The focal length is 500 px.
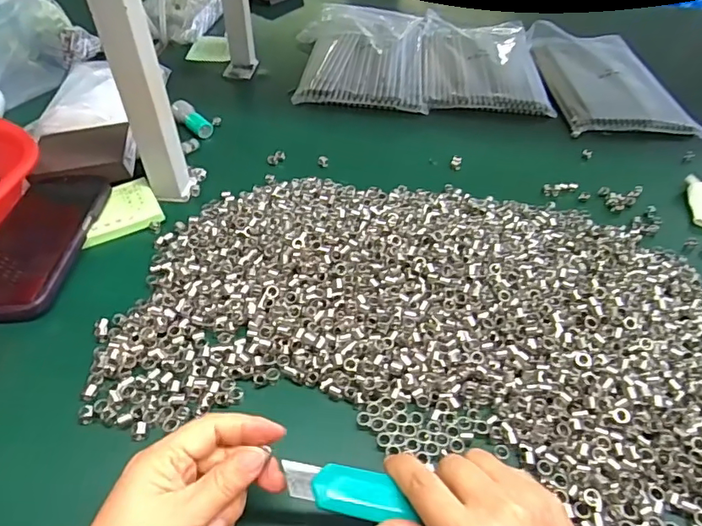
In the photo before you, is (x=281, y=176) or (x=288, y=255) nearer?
(x=288, y=255)

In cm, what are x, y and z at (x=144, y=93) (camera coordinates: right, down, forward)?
(-18.1, -15.0, 46.3)

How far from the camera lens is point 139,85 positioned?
1.502ft

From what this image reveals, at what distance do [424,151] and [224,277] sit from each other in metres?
0.312

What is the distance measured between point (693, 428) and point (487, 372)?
0.146m

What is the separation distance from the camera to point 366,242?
1.483 feet

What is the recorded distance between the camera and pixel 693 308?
16.63 inches

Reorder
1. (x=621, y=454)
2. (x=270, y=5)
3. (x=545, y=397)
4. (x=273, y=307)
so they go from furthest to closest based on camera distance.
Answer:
(x=270, y=5) > (x=273, y=307) > (x=545, y=397) > (x=621, y=454)

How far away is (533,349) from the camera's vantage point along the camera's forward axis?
1.248ft

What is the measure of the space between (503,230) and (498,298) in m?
0.099

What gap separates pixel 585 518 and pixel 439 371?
5.21 inches

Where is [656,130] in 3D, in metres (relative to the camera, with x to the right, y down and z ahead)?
(0.427, -0.185, 0.670)

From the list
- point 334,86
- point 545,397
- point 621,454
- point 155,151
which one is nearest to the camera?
point 621,454

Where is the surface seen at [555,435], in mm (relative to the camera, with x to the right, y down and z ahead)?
(141, 118, 335)

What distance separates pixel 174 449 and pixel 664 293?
410 mm

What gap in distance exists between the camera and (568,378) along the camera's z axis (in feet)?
1.187

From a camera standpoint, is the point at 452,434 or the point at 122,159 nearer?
the point at 452,434

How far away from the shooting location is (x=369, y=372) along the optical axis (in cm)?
37.5

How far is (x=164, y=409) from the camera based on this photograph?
0.362 meters

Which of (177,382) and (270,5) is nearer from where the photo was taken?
(177,382)

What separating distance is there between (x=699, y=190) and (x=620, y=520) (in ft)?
1.393

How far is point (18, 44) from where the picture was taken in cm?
76.0

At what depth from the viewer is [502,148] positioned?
0.640m
